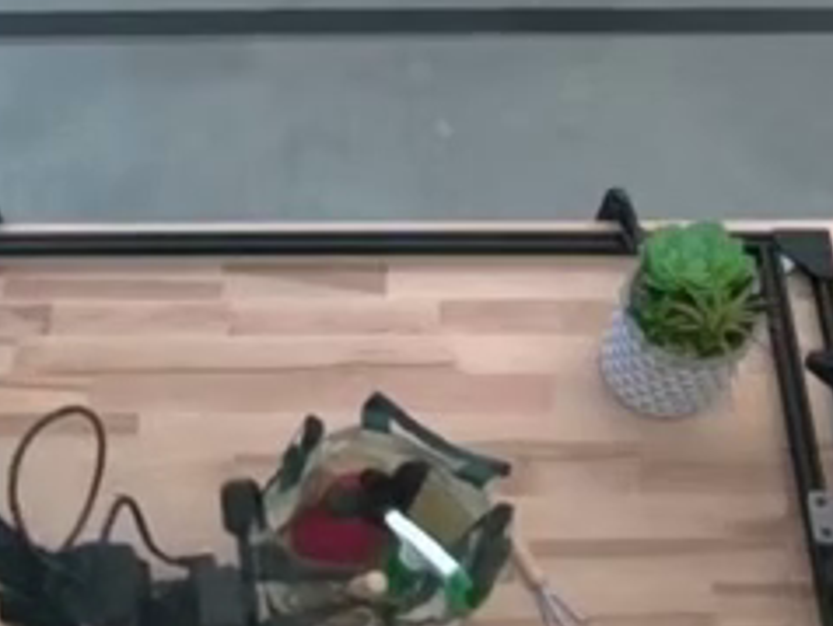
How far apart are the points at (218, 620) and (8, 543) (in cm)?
15.8
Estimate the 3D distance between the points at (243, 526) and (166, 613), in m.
0.088
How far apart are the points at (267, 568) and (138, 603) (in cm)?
10.8
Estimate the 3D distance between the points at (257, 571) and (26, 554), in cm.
17.5
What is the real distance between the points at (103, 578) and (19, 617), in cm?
10.5
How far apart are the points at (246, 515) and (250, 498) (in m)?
0.014
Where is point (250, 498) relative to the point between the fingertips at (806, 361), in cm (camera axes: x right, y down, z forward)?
-42.6, 10.5, 0.8
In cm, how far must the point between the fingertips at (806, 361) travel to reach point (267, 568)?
44.3
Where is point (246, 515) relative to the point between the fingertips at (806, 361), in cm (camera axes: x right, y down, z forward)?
-42.9, 11.8, 0.5
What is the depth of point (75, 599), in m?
0.786
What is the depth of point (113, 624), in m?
0.800
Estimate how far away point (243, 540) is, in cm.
88.0
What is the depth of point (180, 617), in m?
0.849
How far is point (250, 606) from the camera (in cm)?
86.9
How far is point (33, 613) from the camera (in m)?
0.844
